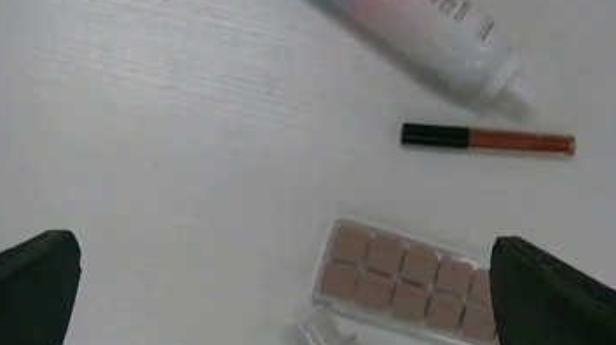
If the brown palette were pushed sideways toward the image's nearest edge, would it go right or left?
Right.
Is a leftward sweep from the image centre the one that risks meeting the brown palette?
No.
